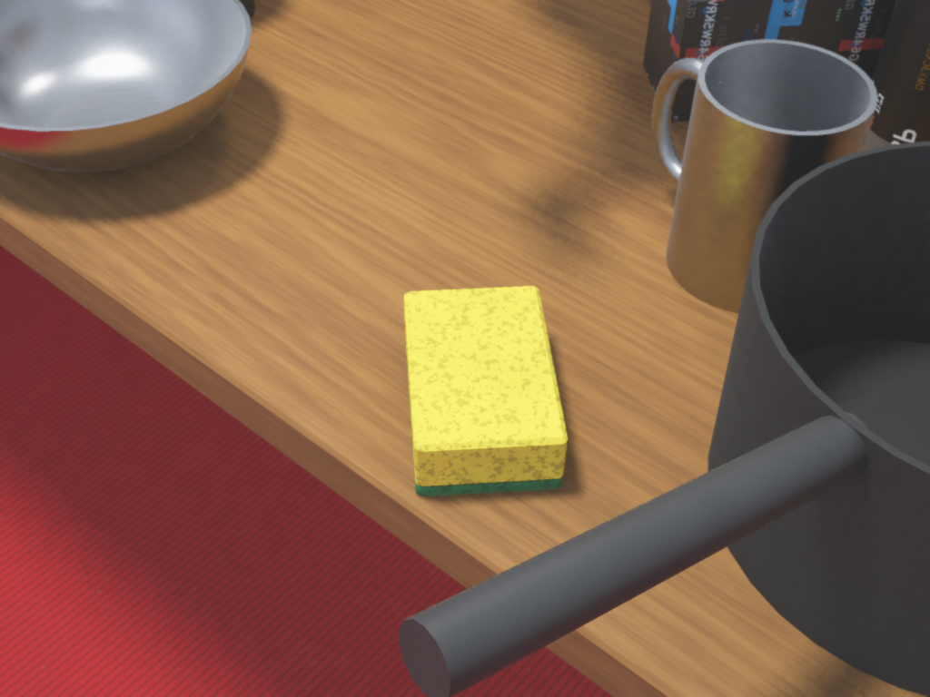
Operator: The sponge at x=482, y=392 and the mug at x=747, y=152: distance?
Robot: 16 centimeters
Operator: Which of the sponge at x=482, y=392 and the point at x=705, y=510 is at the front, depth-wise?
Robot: the point at x=705, y=510
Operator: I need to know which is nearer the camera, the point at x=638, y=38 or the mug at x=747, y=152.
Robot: the mug at x=747, y=152
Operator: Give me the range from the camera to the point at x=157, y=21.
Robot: 71 centimeters
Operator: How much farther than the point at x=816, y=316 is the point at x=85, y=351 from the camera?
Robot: 90 centimeters
